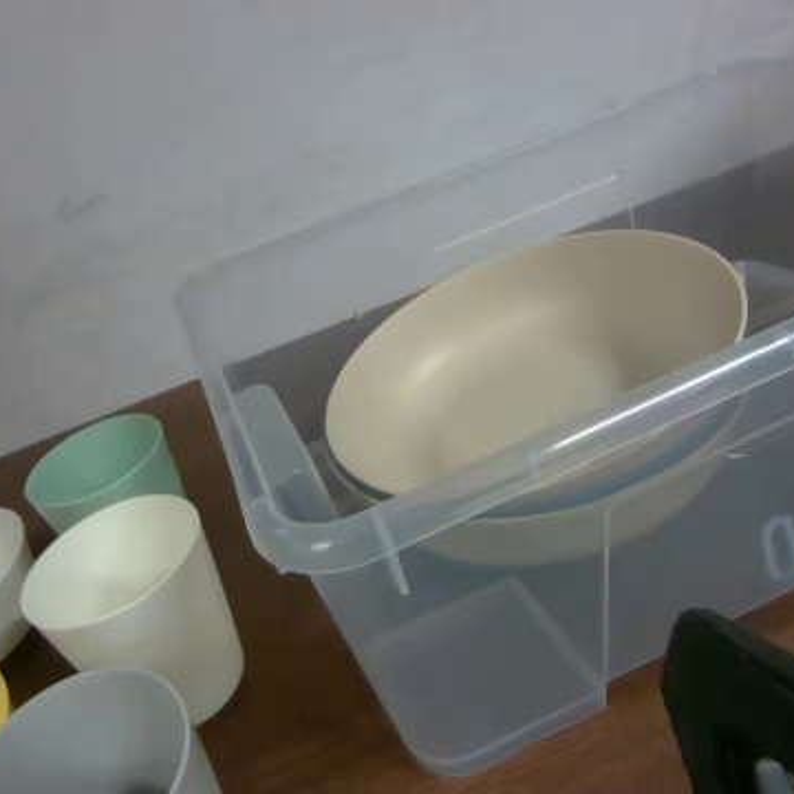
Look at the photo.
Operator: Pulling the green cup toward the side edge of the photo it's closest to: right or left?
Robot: left
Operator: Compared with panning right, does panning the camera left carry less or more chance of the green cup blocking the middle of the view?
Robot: more
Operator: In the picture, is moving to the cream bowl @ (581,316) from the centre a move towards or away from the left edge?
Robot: away from
